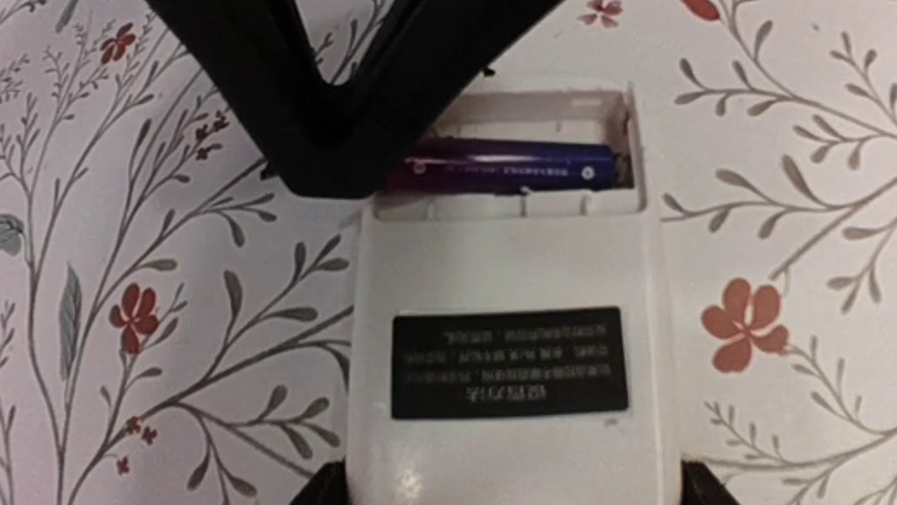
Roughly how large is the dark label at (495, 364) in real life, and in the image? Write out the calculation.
True size ≈ 3.6 cm
Edge pixels: (392, 369), (623, 359)
Size in the image = √((623 − 392)² + (369 − 359)²) = 231 px
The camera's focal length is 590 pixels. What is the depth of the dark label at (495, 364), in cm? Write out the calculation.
Distance from the camera = focal length × true size ÷ size in the image = 590 × 3.6 ÷ 231 = 9.2 cm
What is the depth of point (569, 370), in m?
0.088
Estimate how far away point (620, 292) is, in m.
0.094
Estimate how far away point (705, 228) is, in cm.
11.6
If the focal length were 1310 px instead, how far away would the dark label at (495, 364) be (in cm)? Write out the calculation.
Distance from the camera = focal length × true size ÷ size in the image = 1310 × 3.6 ÷ 231 = 20.4 cm
